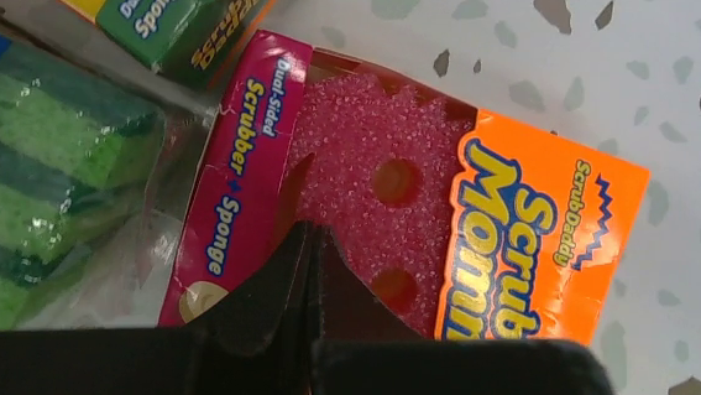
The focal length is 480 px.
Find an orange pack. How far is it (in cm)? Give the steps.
Pixel: (545, 206)
Edges: (451, 220), (611, 277)
Size in the image = √((611 − 451)² + (277 − 220)²) = 170 px
Physical size ≈ 5.5 cm
Distance from the camera = focal length × physical size / size in the image = 480 × 5.5 / 170 = 15.5 cm
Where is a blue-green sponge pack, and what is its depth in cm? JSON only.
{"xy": [48, 150], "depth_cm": 10.4}
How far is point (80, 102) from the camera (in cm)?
10.5
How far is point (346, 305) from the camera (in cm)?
8.5
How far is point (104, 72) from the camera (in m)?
0.17
